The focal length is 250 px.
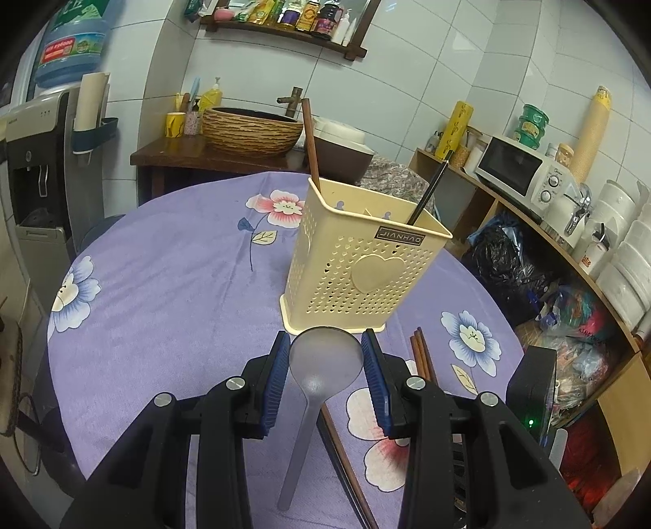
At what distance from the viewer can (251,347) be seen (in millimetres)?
239

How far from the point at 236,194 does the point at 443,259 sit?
1.630ft

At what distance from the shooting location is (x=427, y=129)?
1174 mm

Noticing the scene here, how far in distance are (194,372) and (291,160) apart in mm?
808

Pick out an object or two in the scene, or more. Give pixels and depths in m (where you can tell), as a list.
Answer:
- translucent plastic spoon (324, 360): 0.116 m
- water dispenser (37, 163)
- brown chopstick (310, 143): 0.202 m
- cream perforated utensil holder (362, 269): 0.226 m
- microwave (517, 171): 0.753 m
- woven basin (252, 130): 0.663 m

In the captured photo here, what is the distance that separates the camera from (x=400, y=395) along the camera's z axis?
0.244 feet

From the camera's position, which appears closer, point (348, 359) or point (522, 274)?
point (348, 359)

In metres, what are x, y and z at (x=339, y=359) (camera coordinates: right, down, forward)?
(0.006, 0.042, 0.115)

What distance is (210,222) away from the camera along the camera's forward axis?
376mm

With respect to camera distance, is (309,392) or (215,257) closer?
(309,392)

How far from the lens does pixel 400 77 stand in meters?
0.951

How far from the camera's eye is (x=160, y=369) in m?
0.181

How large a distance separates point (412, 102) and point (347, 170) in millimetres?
750

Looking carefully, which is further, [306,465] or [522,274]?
[522,274]

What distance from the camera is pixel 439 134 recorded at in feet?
3.741

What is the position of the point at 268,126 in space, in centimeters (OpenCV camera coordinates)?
(-18.0, -45.9, 67.1)

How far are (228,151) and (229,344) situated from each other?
0.715 meters

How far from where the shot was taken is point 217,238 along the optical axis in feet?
1.159
